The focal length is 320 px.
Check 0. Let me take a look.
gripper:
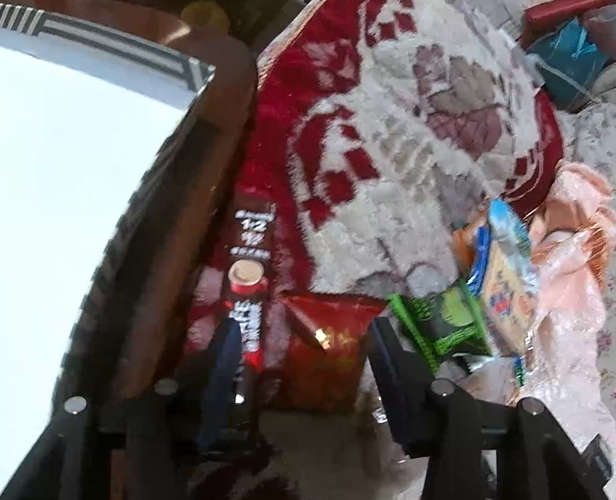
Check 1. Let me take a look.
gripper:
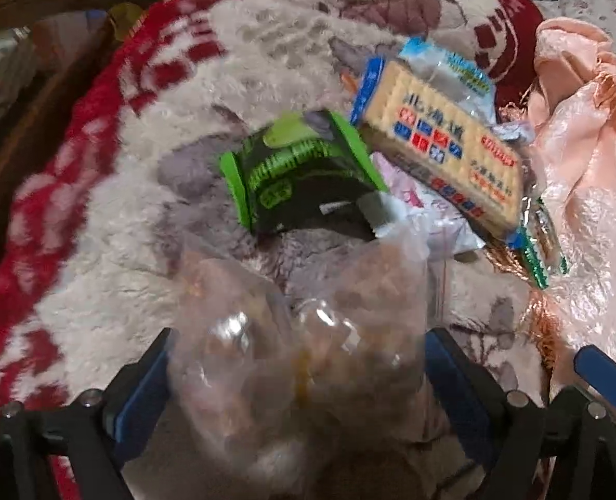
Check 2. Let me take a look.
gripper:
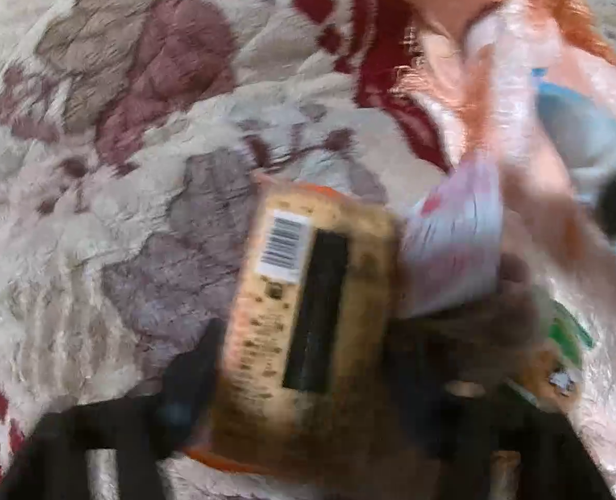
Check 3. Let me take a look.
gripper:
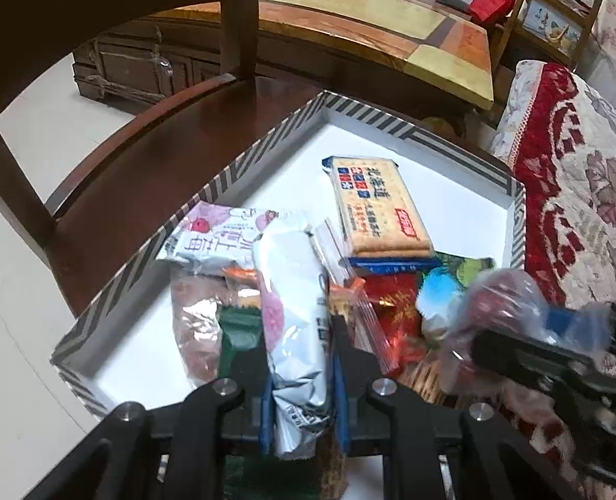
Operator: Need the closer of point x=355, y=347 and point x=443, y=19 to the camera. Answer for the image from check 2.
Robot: Point x=355, y=347
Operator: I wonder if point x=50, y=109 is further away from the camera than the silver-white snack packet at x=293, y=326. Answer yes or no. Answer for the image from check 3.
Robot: Yes
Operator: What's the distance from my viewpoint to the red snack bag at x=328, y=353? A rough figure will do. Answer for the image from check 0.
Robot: 0.15 metres
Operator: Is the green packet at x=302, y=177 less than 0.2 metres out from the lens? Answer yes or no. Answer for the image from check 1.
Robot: Yes
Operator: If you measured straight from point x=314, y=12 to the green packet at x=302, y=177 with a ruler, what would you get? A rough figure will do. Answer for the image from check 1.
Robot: 0.22 metres
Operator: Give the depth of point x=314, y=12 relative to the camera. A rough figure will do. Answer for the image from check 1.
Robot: 0.23 metres
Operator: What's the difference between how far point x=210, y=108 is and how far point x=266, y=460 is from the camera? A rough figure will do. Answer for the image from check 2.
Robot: 0.10 metres
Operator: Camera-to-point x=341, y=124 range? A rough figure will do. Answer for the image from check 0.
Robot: 0.24 metres
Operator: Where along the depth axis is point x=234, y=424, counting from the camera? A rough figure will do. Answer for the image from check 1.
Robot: 0.08 metres
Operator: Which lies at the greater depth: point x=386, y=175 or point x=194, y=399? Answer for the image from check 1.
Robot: Point x=386, y=175
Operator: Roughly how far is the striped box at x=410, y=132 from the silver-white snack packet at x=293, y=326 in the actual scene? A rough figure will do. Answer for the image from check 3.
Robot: 0.26 metres
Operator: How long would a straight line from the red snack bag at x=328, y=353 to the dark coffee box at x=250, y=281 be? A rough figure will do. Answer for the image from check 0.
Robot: 0.05 metres
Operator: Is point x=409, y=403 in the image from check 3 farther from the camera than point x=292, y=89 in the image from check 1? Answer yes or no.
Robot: No
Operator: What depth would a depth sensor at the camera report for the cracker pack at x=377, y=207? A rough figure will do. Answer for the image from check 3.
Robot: 0.22 metres
